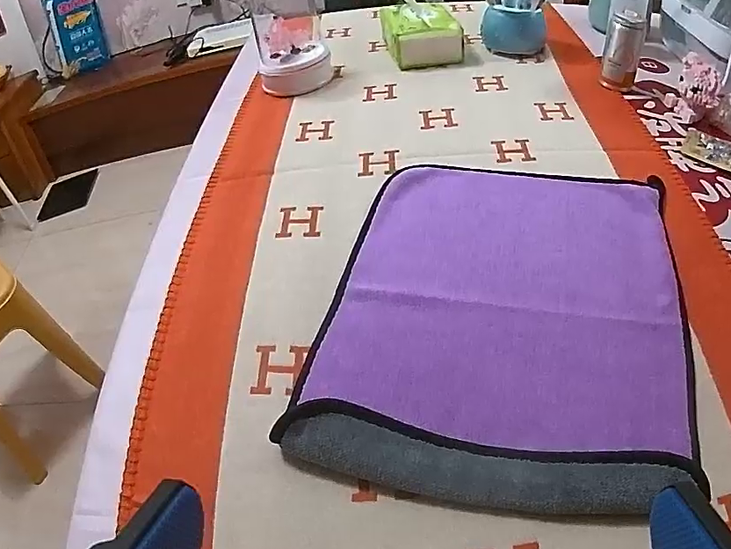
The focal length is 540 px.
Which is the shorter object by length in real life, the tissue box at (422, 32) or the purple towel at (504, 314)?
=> The tissue box.
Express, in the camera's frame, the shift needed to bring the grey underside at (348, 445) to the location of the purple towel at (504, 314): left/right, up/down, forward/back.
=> 112 mm to the right, 87 mm up, 84 mm forward.
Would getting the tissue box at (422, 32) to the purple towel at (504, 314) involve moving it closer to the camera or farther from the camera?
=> Closer.
